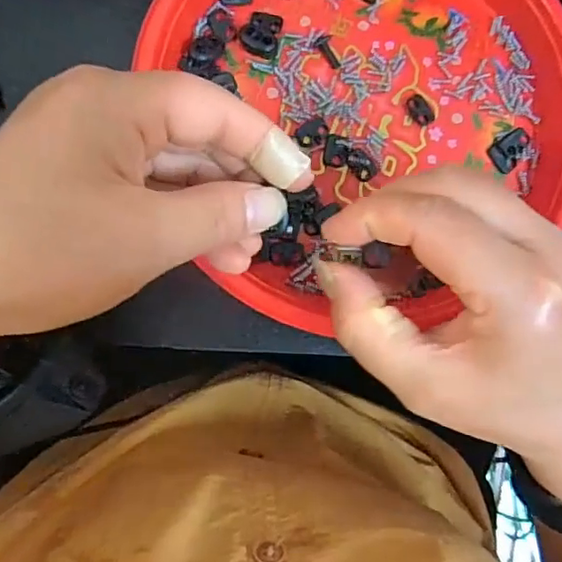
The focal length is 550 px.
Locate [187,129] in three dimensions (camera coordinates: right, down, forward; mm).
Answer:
(-30, -50, 177)

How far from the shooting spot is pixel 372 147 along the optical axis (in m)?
0.293

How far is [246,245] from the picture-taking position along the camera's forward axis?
21.3cm

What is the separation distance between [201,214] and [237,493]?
0.132 m

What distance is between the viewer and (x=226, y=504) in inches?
9.45

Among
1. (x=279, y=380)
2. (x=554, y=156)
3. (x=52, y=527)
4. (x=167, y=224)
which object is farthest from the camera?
(x=279, y=380)

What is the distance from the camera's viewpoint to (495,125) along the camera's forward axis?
297mm

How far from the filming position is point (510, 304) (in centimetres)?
17.1

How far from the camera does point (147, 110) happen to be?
6.52 inches

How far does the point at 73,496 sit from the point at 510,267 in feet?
0.643

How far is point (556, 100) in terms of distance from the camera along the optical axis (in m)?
0.289

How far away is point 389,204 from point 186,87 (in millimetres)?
78

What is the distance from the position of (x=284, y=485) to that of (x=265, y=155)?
0.152 meters

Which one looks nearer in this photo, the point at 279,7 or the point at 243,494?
the point at 243,494

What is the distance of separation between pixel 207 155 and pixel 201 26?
121 mm

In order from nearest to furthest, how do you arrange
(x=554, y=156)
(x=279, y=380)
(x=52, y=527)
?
1. (x=52, y=527)
2. (x=554, y=156)
3. (x=279, y=380)

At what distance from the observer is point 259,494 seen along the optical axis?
249 millimetres

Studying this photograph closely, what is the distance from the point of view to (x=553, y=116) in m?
0.291

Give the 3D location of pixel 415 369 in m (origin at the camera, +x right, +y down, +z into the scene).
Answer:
(0.047, 0.030, 0.193)

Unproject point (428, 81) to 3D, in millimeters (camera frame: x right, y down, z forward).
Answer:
(83, -112, 296)

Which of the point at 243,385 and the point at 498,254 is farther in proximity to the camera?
the point at 243,385

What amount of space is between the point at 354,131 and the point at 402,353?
146 mm

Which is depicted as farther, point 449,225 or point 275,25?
point 275,25
